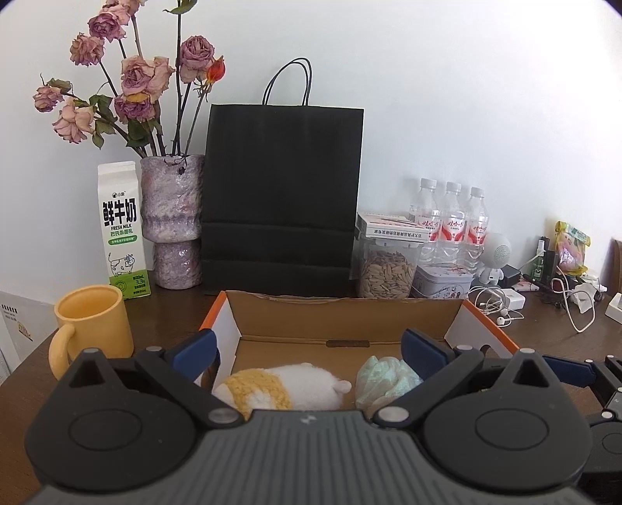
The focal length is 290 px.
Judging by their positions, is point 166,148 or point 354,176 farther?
point 166,148

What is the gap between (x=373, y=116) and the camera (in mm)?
520

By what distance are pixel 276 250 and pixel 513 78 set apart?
2.349 feet

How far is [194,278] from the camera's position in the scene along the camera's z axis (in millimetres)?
511

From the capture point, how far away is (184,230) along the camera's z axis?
45.9 cm

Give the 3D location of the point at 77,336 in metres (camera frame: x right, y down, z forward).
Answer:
(-0.251, 0.084, 0.231)

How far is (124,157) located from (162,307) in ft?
1.157

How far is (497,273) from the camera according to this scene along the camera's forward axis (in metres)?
0.581

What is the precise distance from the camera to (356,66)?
1.592 feet

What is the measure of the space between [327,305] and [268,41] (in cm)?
51.9

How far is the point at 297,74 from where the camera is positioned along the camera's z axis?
48.4 cm

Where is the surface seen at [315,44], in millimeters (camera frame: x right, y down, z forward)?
(13, -433, 467)

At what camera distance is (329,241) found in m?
0.474

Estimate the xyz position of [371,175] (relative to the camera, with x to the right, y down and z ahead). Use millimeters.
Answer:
(125, -168, 558)

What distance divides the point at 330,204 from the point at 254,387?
0.322 metres

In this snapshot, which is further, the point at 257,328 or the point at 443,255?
the point at 443,255

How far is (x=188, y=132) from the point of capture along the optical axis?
1.625ft

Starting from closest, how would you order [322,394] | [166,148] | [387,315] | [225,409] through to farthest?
[225,409], [322,394], [387,315], [166,148]

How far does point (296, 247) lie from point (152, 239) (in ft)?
0.824

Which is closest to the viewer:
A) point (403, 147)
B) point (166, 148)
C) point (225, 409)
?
point (225, 409)

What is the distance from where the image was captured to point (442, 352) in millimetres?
99

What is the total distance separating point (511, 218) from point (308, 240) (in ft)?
1.734

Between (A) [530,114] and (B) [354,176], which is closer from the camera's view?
(B) [354,176]
